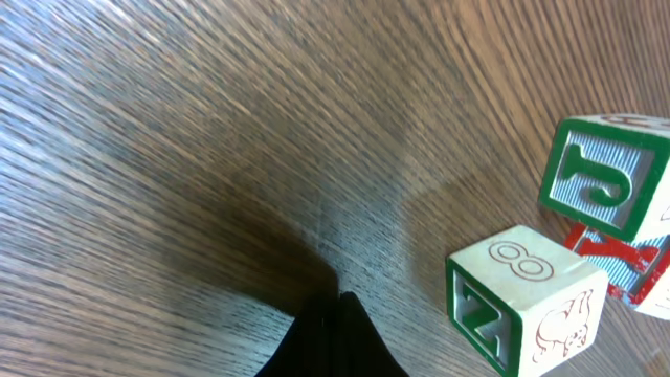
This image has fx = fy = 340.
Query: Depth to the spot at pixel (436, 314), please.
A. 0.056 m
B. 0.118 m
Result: B.
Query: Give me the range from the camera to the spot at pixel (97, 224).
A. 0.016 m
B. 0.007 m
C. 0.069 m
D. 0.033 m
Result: C.
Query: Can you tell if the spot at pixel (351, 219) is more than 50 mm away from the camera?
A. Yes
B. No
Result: A.
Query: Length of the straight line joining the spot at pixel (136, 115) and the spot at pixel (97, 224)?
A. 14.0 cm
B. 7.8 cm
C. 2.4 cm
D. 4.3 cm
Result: C.
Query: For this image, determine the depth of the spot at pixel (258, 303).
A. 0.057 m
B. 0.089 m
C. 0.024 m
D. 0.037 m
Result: B.
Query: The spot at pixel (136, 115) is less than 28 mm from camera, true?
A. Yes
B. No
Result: B.
